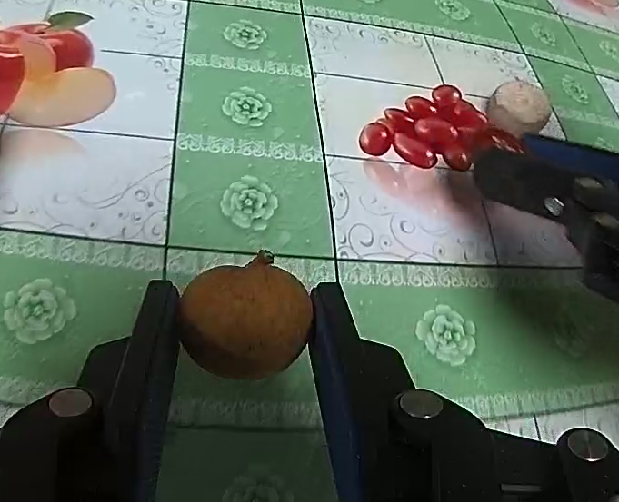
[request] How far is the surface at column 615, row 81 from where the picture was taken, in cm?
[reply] 32.1
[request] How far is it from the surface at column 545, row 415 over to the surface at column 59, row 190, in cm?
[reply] 19.1
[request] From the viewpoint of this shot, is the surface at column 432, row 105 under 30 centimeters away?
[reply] Yes
